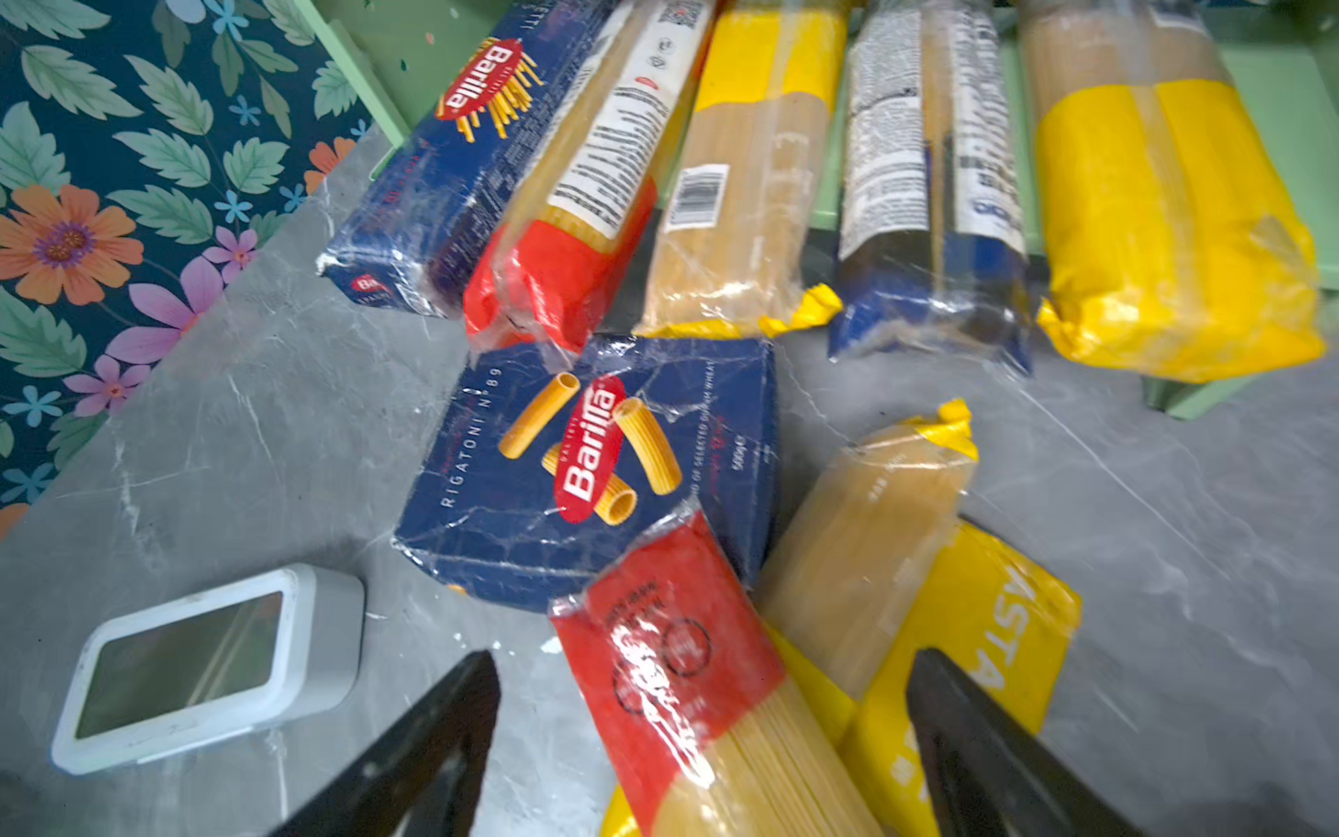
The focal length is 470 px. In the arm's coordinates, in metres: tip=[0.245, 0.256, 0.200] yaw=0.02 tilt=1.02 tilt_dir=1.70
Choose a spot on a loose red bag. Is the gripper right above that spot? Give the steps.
Loose red bag: at (674, 653)
Spot straight below the gripper: (740, 687)
Error right in the image ≈ -0.027 m
Error up in the image ≈ 0.012 m
Image right, in the arm's axes = (cos(yaw), sin(yaw)) = (cos(0.02), sin(0.02)) = (1.000, 0.020)
Image up, in the arm's axes = (-sin(yaw), cos(yaw)) = (-0.020, 1.000)
Move = error right · image right + error up · image up = -0.027 · (1.000, 0.020) + 0.012 · (-0.020, 1.000) = (-0.027, 0.011) m
Goal = tip + move = (0.245, 0.256) + (-0.027, 0.011) = (0.218, 0.267) m
Length of the move = √((-0.027)² + 0.011²) = 0.029 m
Lined up (within 0.02 m)? 0.029 ≥ 0.02, so no
